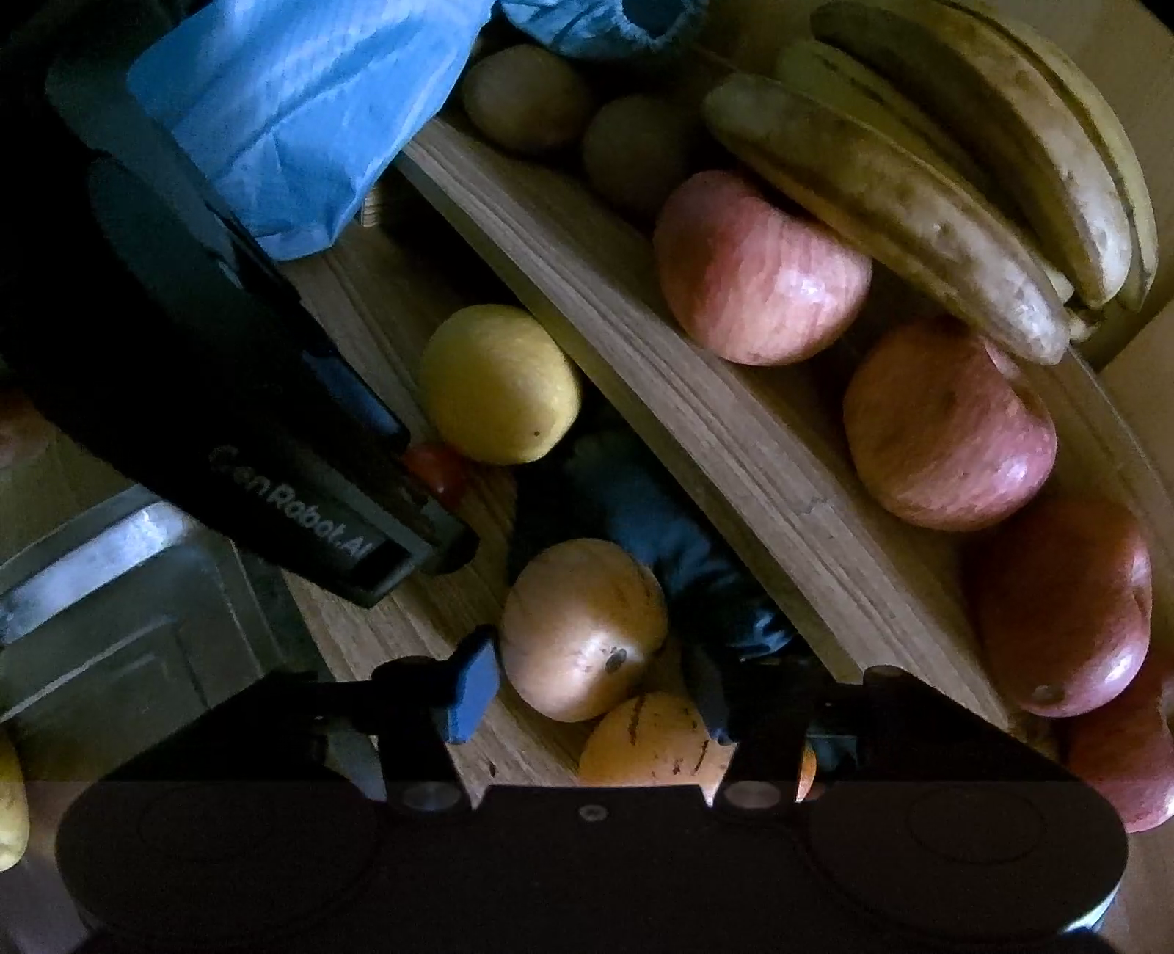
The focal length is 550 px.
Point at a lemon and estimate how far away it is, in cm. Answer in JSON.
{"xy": [499, 385], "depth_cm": 16.6}
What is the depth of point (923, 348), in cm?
12.5
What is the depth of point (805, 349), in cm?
14.6
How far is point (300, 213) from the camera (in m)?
0.214
